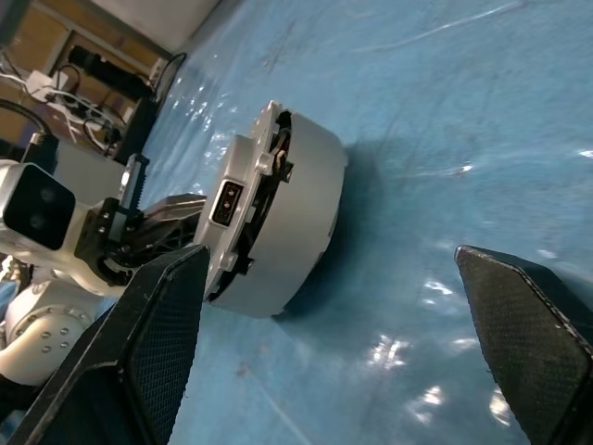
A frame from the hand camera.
(1) Estimate the true distance between the spot at <244, 209> and the motor housing at <302, 218>. Use a full sentence.
Solution: distance from the spot at <244, 209> to the motor housing at <302, 218> is roughly 20 millimeters
(2) How far is the spot at <562, 399> from the spot at <507, 155>? Use a full sentence.
Solution: The direct distance between the spot at <562, 399> and the spot at <507, 155> works out to 73 millimeters.
